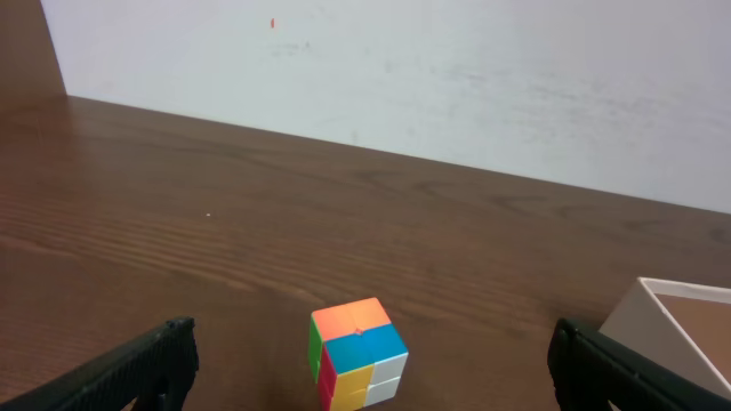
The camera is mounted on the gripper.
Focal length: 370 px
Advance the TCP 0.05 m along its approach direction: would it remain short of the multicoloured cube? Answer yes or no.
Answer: Yes.
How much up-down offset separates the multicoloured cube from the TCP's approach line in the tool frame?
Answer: Down: 0.107 m.
